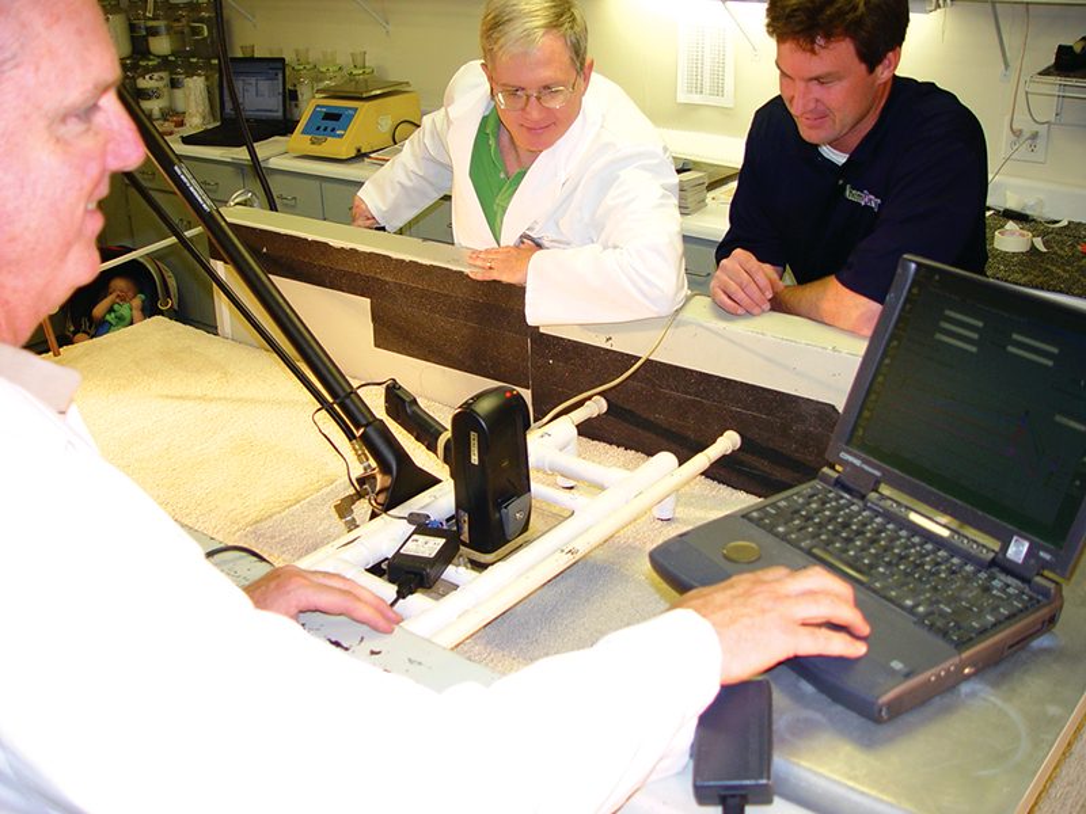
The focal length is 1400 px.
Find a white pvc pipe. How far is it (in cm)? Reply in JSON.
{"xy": [578, 547], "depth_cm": 156.6}
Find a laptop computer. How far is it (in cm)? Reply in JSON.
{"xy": [251, 102], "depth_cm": 443.0}
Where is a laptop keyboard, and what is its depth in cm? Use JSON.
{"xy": [896, 563], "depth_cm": 143.9}
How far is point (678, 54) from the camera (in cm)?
368.3
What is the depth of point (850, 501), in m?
1.522
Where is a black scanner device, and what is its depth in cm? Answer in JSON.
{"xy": [478, 463], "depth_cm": 158.3}
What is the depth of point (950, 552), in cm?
144.2
